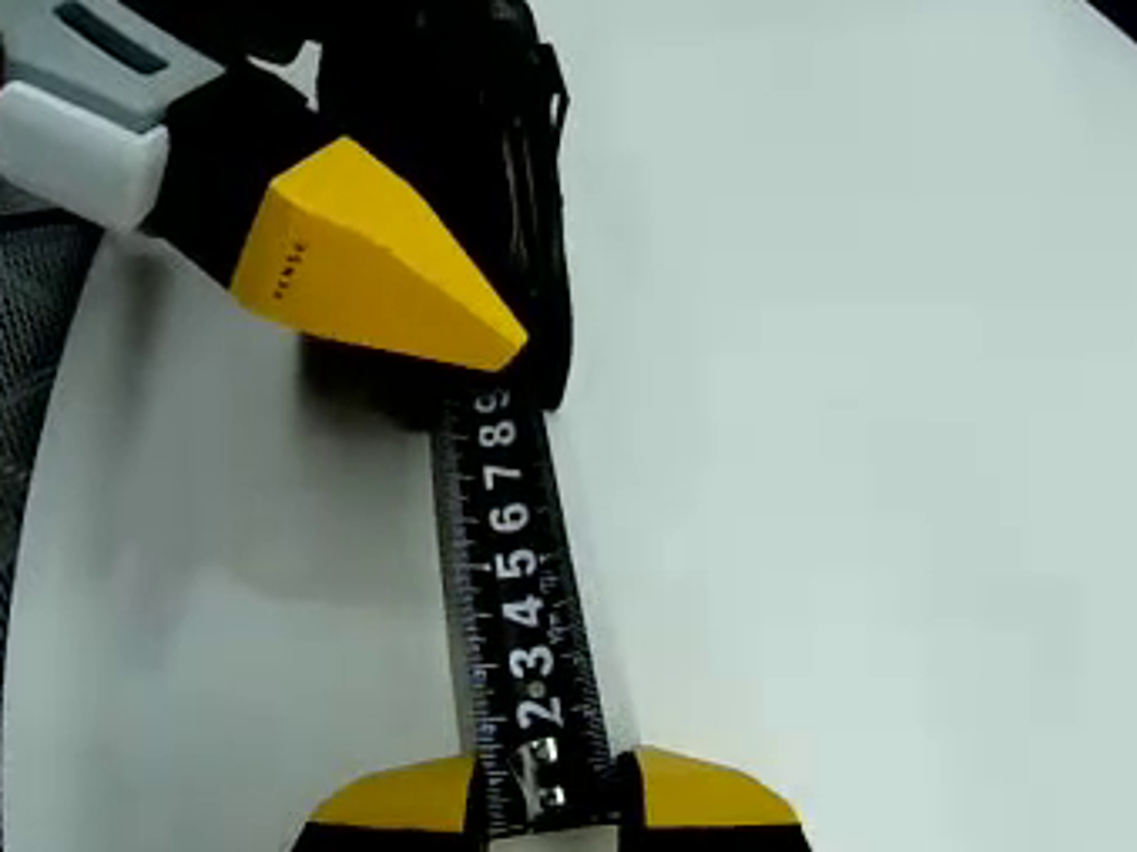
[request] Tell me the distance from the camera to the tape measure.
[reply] Estimated at 4.5 inches.
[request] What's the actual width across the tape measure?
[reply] Something like 0.9 inches.
